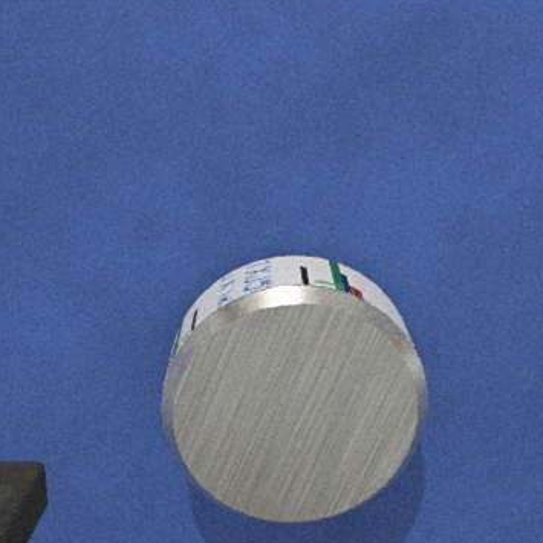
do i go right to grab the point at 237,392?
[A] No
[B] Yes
[A]
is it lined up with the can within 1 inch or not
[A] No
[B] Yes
[A]
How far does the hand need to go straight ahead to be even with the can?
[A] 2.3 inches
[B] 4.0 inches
[B]
